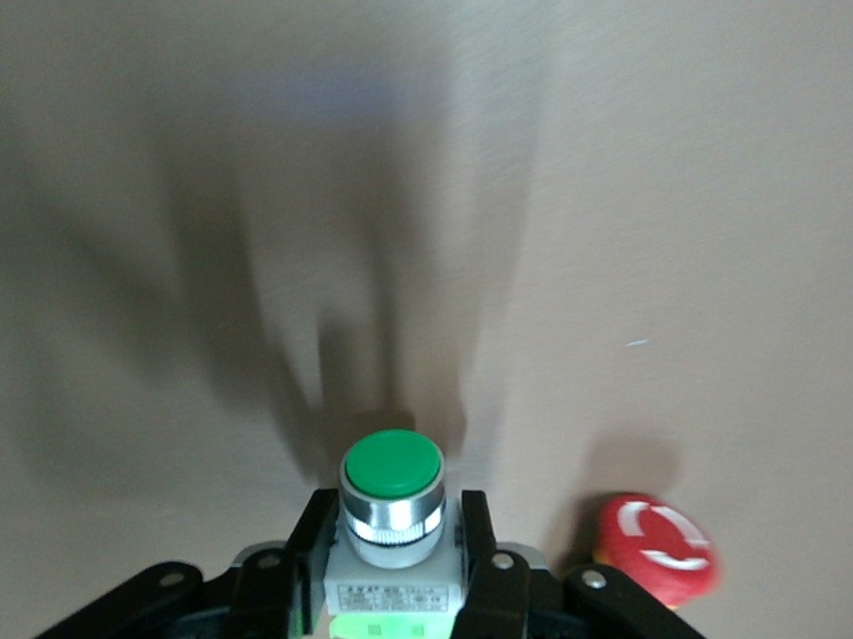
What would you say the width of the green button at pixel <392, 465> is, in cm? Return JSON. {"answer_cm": 2.4}
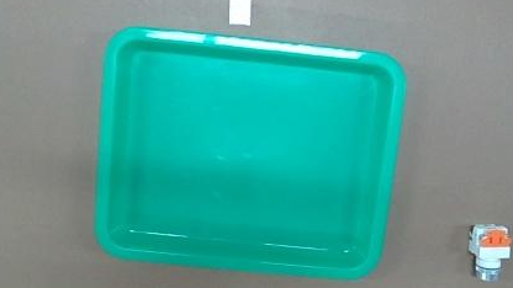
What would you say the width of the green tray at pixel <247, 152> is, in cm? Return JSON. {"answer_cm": 33.5}
